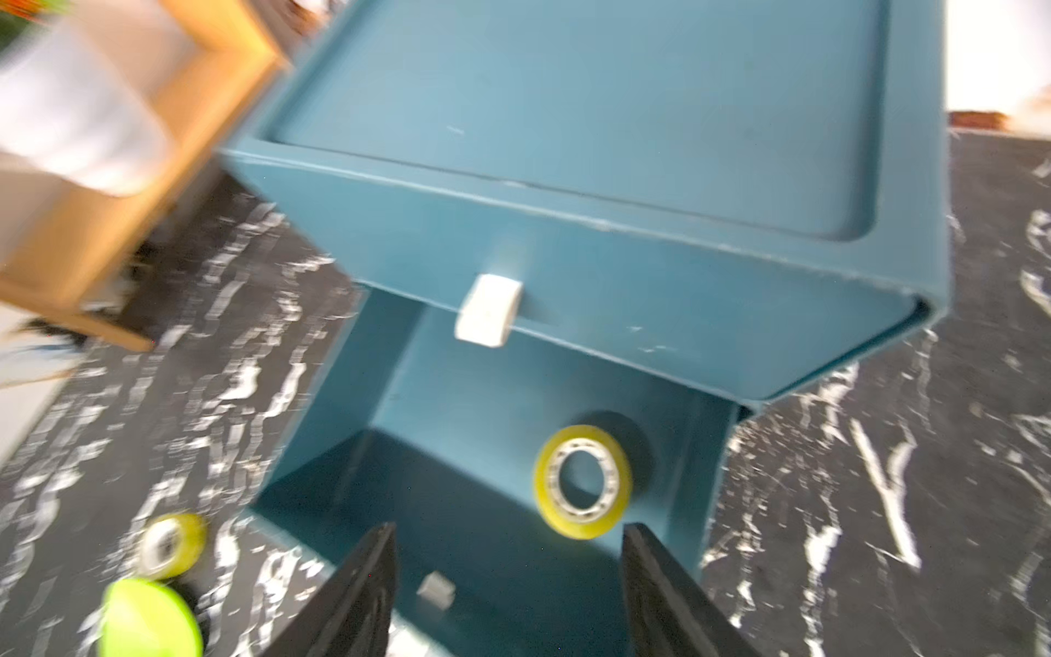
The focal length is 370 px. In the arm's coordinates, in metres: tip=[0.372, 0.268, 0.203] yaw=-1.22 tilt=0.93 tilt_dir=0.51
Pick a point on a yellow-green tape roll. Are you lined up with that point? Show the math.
Yellow-green tape roll: at (583, 480)
Where the gripper would land if lowered vertically: (554, 534)
Offset right in the picture ≈ 0.017 m
Offset up in the picture ≈ 0.024 m
Picture right, in the arm's axes = (cos(yaw), sin(yaw)) = (cos(-1.22), sin(-1.22)) = (0.344, -0.939)
Picture up, in the arm's axes = (-sin(yaw), cos(yaw)) = (0.939, 0.344)
Move = offset right × picture right + offset up × picture up = 0.017 × (0.344, -0.939) + 0.024 × (0.939, 0.344) = (0.028, -0.008) m
New position = tip + move = (0.372, 0.268) + (0.028, -0.008) = (0.400, 0.260) m
Distance to move = √(0.028² + (-0.008)²) = 0.029 m
Lined up (within 0.02 m)? 0.029 ≥ 0.02, so no
